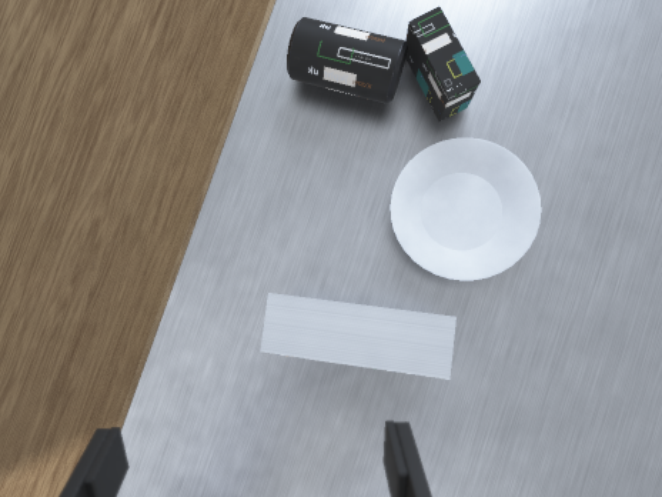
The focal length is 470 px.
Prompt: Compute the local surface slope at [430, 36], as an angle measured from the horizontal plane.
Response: 0°

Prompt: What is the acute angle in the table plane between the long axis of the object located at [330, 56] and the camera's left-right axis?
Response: 18°

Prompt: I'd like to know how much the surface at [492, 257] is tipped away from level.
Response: 29°

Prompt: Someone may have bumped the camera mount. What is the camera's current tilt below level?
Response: 82°

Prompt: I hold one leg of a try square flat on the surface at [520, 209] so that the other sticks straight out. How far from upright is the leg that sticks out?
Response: 29°

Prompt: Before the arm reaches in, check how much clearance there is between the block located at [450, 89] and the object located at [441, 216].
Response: 29 mm

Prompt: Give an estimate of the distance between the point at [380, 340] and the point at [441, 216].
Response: 185 mm

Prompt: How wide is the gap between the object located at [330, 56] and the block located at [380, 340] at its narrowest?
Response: 226 mm

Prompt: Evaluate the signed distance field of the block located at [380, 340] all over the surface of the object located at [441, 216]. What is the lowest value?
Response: 41 mm

